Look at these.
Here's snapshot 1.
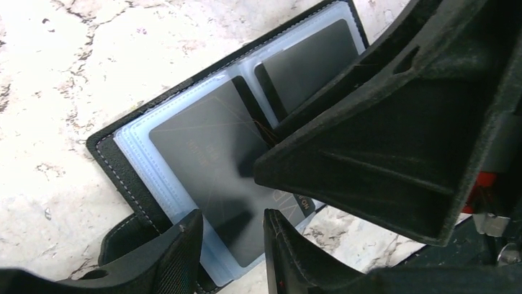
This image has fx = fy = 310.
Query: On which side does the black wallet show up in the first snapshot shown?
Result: left
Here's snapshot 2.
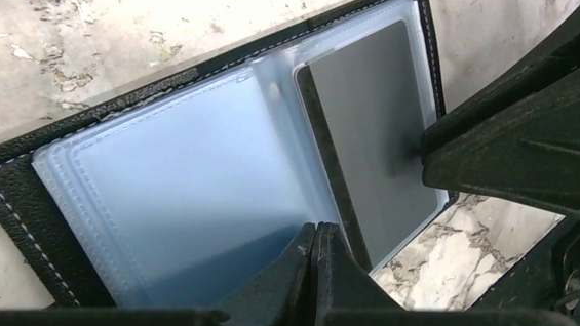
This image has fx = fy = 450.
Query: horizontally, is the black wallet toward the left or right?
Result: left
